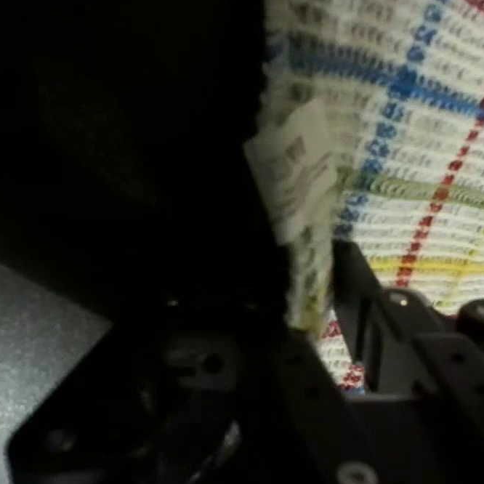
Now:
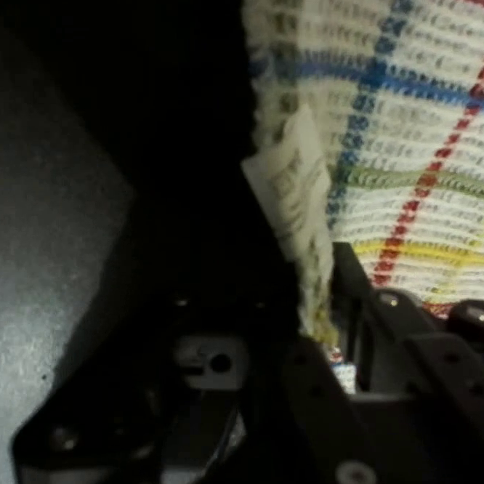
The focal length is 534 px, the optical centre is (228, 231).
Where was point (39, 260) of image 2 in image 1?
hidden
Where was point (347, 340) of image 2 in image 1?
on the gripper
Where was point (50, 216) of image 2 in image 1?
hidden
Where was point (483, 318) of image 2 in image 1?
on the gripper
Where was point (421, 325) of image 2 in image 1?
on the gripper
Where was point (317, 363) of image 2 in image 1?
on the gripper
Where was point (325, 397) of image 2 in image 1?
on the gripper
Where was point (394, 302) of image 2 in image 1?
on the gripper
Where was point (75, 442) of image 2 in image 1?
on the gripper
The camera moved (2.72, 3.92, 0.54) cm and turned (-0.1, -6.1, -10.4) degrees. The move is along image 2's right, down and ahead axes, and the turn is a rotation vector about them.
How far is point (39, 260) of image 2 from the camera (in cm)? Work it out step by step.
In image 1: hidden, so can't triangulate
Depth by eye ≈ 14.5 cm
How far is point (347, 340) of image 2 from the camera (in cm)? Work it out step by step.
In image 1: it moves with the camera, so can't triangulate
Depth by eye ≈ 10.4 cm
